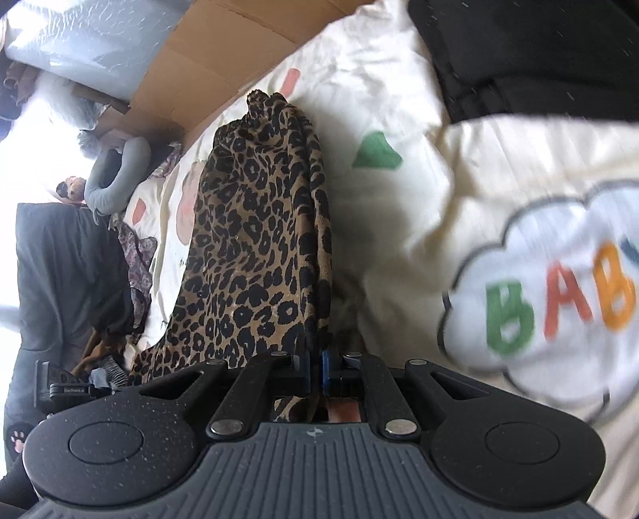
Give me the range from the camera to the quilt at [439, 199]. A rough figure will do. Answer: approx. 183 mm
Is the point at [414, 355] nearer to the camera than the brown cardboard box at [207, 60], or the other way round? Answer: the point at [414, 355]
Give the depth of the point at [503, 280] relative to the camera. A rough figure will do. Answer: approx. 152 mm
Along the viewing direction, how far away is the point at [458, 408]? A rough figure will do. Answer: approx. 67 mm
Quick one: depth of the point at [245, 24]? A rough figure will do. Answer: approx. 368 mm
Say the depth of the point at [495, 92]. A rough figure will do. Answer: approx. 159 mm
